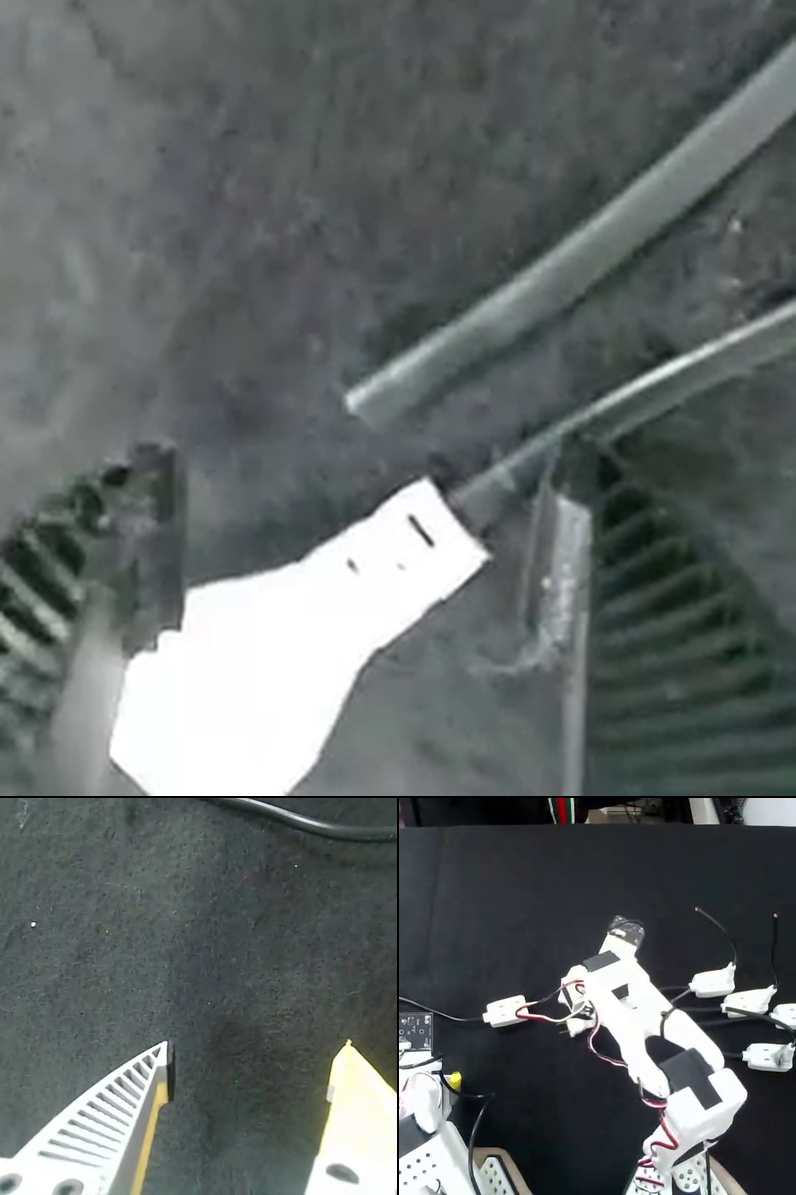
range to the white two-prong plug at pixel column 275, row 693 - 0.13 meters
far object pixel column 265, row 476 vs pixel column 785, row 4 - pixel column 265, row 476
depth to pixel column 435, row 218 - 0.11 meters
